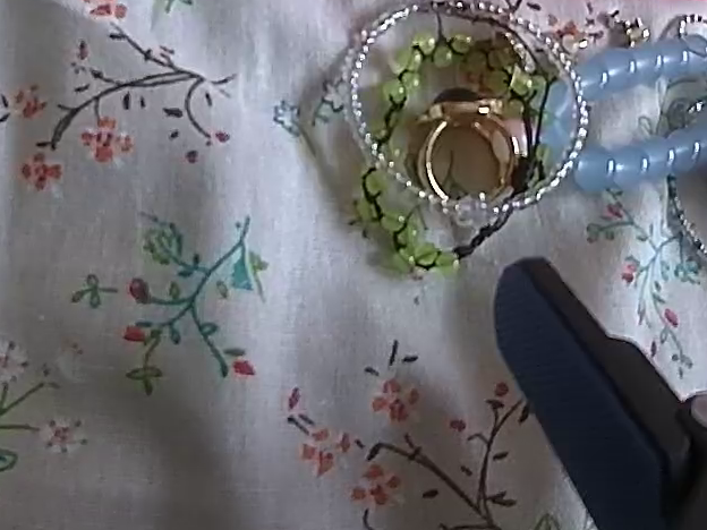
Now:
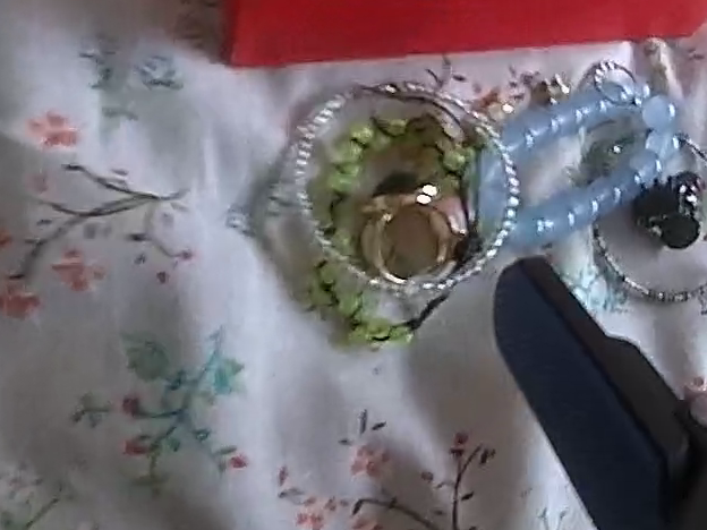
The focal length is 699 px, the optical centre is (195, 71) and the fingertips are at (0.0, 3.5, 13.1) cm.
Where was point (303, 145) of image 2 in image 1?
[362, 49]
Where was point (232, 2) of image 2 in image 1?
out of view
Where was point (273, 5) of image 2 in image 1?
out of view
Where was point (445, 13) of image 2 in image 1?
out of view
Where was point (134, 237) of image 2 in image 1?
[170, 112]
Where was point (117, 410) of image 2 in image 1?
[122, 292]
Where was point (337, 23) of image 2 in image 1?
out of view
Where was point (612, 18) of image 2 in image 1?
out of view
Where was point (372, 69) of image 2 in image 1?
out of view
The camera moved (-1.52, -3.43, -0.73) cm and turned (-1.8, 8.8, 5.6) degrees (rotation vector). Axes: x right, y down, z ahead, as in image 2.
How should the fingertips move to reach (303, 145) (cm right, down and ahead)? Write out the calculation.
In image 1: (362, 49)
Lens distortion: small
Without the rotation = (362, 49) rotated by (1.8, -8.8, -5.6) degrees = (248, 17)
Shift in y = 17 - 145 = -128 px
Pixels from centre = 17 - 71 = -54 px
Depth = (focal length × move down - pixels from centre × move ahead) / shift = (699 × (-3.43) - (-54) × (-0.73)) / (-128) = (-2397.57 - 39.42) / (-128) = -2436.99 / (-128) = 19.0 cm
Right of the camera = (x - centre x) × depth / focal length = (303 - 195) × 19.0 / 699 = 2.9 cm
Down from the camera = (y - centre y) × depth / focal length = (145 - 71) × 19.0 / 699 = 2.0 cm
Offset = (right, down, depth) - fingertips = (2.9, 2.0, 19.0) - (0.0, 3.5, 13.1) = (2.9, -1.5, 5.9) cm
Is that point where the fingertips would close? no
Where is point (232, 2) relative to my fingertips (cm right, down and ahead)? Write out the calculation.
In image 1: out of view, so can't triangulate
Depth ≈ 18.8 cm
Right of the camera = (x - centre x) × depth / focal length = (232 - 195) × 18.8 / 699 = 1.0 cm
Down from the camera = (y - centre y) × depth / focal length = (2 - 71) × 18.8 / 699 = -1.9 cm
Offset = (right, down, depth) - fingertips = (1.0, -1.9, 18.8) - (0.0, 3.5, 13.1) = (1.0, -5.4, 5.7) cm
Is that point where the fingertips would close? no
